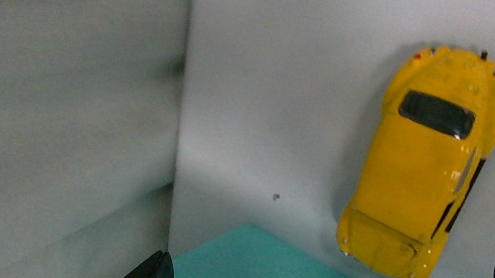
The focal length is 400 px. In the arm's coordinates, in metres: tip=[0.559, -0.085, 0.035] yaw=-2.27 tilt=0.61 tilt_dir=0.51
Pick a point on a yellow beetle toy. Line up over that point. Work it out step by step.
Yellow beetle toy: at (427, 163)
Where the gripper would land: (401, 185)
Gap right in the image ≈ 0.008 m
Gap up in the image ≈ 0.009 m
Image right, in the arm's axes = (cos(yaw), sin(yaw)) = (cos(-2.27), sin(-2.27)) = (-0.644, -0.765)
Image up, in the arm's axes = (-sin(yaw), cos(yaw)) = (0.765, -0.644)
Move = gap right * image right + gap up * image up = 0.008 * (-0.644, -0.765) + 0.009 * (0.765, -0.644) = (0.002, -0.012) m
Goal = tip + move = (0.559, -0.085) + (0.002, -0.012) = (0.561, -0.097) m
Length of the move = sqrt(0.002^2 + (-0.012)^2) = 0.012 m
Lined up before moving (within 0.02 m)? 0.012 < 0.02, so yes
